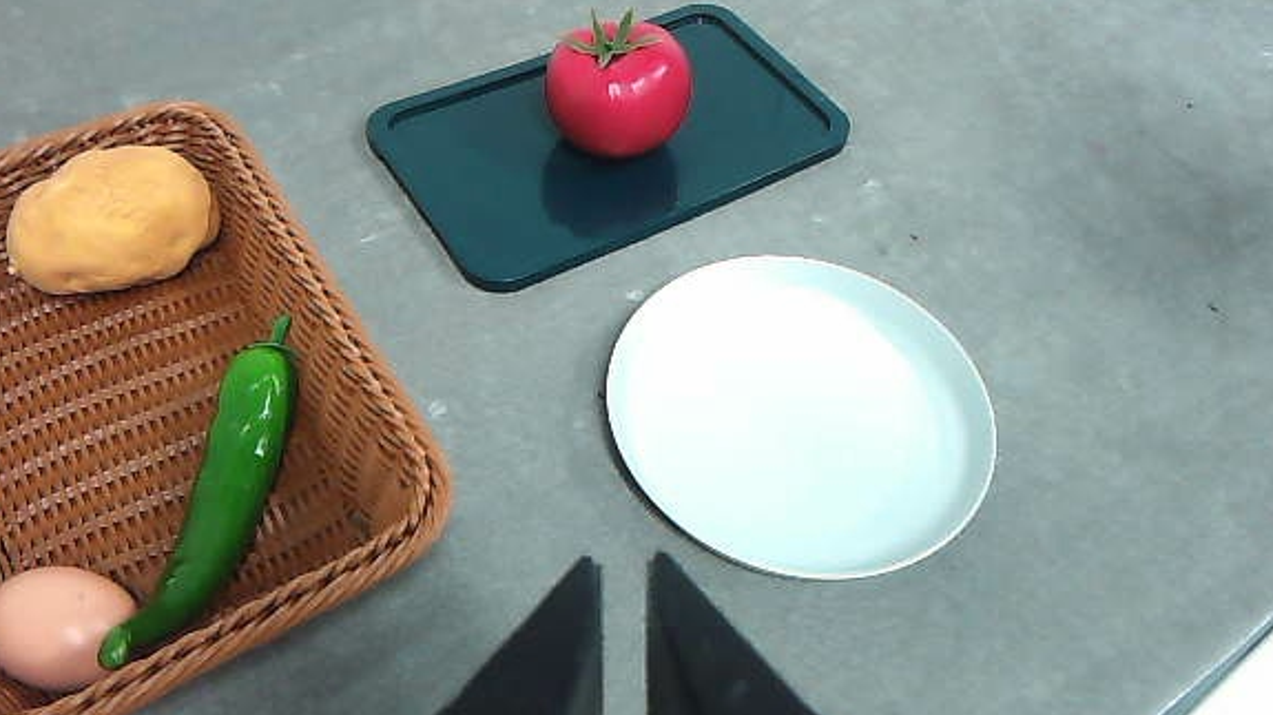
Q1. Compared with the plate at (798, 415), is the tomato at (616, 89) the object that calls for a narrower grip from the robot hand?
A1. yes

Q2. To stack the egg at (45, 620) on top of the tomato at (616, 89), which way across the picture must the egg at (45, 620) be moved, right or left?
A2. right

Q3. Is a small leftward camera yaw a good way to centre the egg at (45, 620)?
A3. yes

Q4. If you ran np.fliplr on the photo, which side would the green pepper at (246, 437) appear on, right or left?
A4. right

